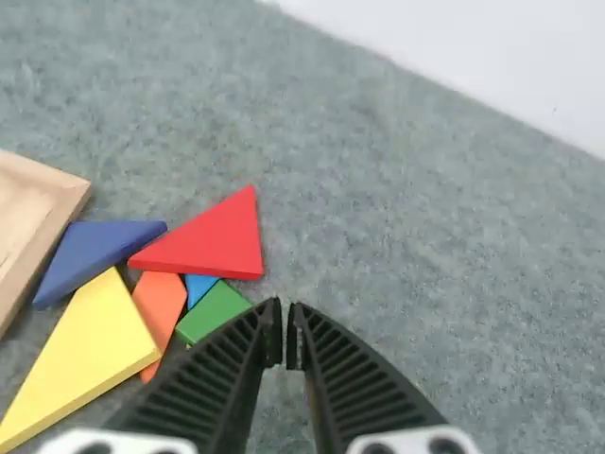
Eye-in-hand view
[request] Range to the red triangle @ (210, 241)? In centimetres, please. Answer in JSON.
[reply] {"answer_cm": 23.7}
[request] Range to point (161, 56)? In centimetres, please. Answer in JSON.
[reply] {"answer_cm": 30.0}
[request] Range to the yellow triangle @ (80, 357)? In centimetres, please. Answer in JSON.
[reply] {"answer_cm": 19.0}
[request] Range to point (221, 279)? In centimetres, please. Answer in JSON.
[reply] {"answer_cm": 23.2}
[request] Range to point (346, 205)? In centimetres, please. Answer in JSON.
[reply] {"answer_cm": 28.8}
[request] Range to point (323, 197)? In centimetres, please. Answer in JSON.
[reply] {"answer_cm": 28.5}
